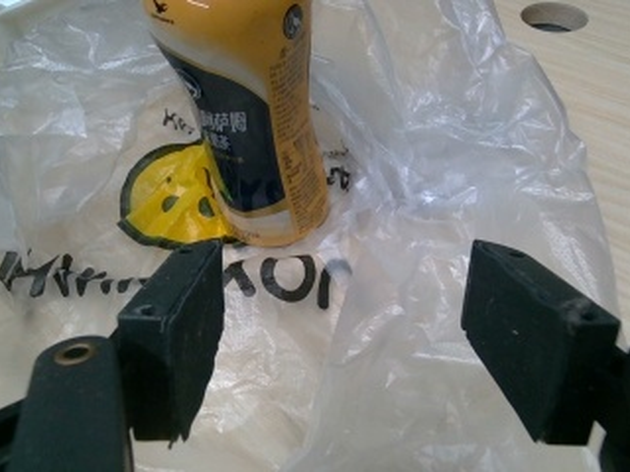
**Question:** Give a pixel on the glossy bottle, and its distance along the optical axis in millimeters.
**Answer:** (254,118), 160 mm

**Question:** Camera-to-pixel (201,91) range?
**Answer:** ~152 mm

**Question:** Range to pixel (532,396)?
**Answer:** ~75 mm

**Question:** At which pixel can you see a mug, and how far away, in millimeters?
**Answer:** No mug visible

